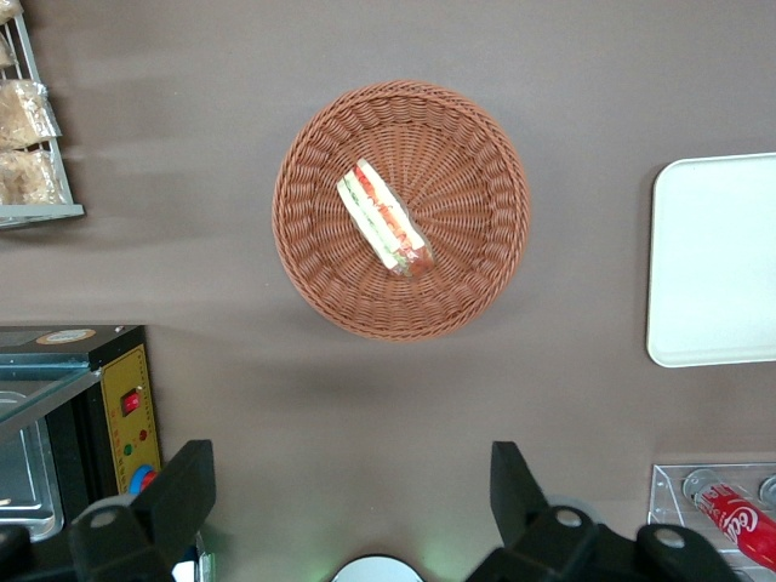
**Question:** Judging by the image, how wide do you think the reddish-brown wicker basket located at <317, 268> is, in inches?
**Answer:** 11.5 inches

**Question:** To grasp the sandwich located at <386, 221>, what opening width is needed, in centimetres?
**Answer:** 5.0 centimetres

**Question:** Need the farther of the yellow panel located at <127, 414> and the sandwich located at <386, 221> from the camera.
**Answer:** the yellow panel

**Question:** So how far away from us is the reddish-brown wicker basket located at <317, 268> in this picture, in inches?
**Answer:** 22.9 inches

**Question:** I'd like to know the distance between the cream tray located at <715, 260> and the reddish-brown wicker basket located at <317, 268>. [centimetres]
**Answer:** 50.6 centimetres

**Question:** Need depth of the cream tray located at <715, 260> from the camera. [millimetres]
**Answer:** 596 millimetres

